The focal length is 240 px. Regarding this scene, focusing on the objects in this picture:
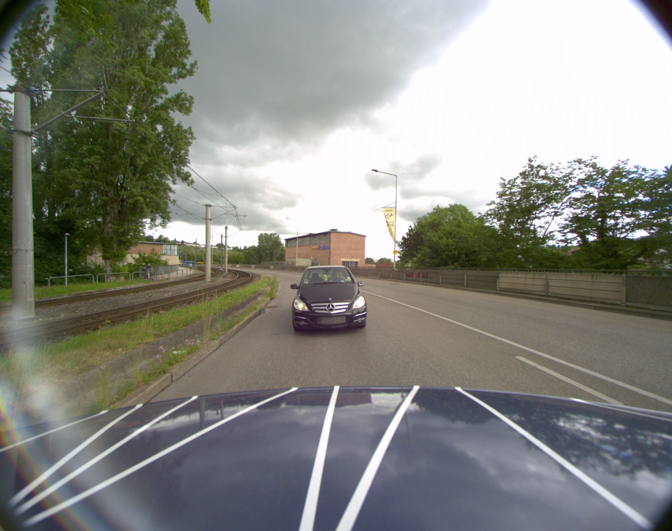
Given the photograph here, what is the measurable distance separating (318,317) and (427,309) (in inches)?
204

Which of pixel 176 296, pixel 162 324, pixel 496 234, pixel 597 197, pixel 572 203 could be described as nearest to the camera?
pixel 162 324

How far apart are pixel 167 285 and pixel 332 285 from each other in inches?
711

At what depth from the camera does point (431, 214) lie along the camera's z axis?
4074 cm

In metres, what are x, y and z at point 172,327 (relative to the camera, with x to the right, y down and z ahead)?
(-3.71, 1.33, 5.29)

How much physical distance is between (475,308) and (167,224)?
92.9 ft

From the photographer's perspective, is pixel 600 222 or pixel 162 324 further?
pixel 600 222

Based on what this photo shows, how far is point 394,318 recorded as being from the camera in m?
7.42

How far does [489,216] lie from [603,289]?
10968 millimetres

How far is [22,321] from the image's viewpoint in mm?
6873

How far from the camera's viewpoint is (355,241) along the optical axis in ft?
187

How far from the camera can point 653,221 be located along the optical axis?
1231cm

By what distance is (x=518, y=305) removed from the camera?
8856 millimetres

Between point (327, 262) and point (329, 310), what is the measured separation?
48.7m

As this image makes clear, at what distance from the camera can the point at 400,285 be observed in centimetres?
1802

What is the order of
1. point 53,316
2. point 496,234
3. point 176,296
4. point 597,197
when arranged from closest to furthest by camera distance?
point 53,316 < point 176,296 < point 597,197 < point 496,234

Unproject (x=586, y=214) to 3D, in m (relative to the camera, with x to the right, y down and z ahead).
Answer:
(16.86, -3.65, 15.96)

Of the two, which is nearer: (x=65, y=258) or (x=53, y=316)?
(x=53, y=316)

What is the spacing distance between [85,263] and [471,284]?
30.4 meters

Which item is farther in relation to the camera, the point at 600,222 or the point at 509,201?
the point at 509,201

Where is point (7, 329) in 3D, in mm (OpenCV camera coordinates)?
(-8838, 1635, 6324)

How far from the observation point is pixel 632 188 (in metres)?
13.6

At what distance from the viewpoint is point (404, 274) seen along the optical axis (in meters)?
19.3
